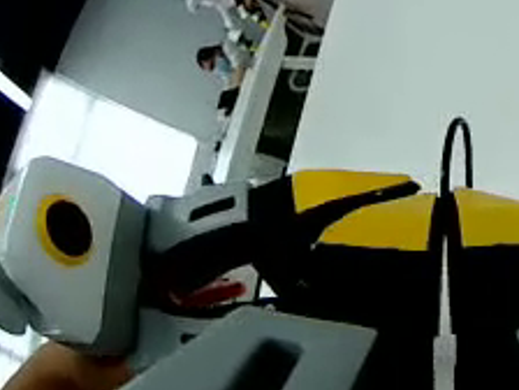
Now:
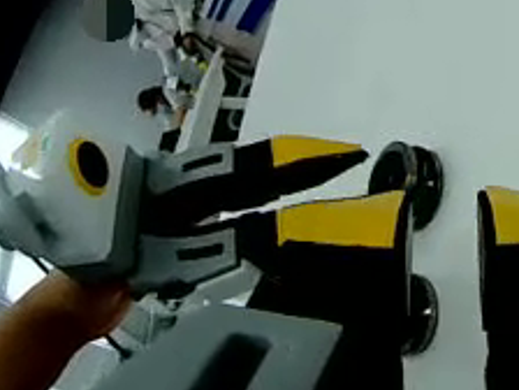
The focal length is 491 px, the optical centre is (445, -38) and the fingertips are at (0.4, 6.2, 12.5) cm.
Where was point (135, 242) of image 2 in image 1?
[133, 315]
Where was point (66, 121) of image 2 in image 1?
[37, 177]
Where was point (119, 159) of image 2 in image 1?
[110, 214]
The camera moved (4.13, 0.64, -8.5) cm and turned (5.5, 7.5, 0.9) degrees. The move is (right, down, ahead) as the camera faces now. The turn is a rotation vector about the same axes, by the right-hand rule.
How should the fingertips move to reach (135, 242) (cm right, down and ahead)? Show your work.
Match in image 1: (133, 315)
Lens distortion: too large to triangulate
Estimated depth ≈ 18.0 cm
Right of the camera ≈ -15.5 cm
Down from the camera ≈ 14.0 cm
Offset = (right, down, depth) − fingertips = (-15.5, 14.0, 18.0) − (0.4, 6.2, 12.5) = (-15.9, 7.8, 5.5) cm
Is that point where the fingertips would close? no
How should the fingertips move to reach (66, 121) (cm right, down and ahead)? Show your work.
Match in image 1: (37, 177)
Lens distortion: too large to triangulate
Estimated depth ≈ 18.2 cm
Right of the camera ≈ -19.0 cm
Down from the camera ≈ 8.0 cm
Offset = (right, down, depth) − fingertips = (-19.0, 8.0, 18.2) − (0.4, 6.2, 12.5) = (-19.4, 1.8, 5.7) cm
Is that point where the fingertips would close? no
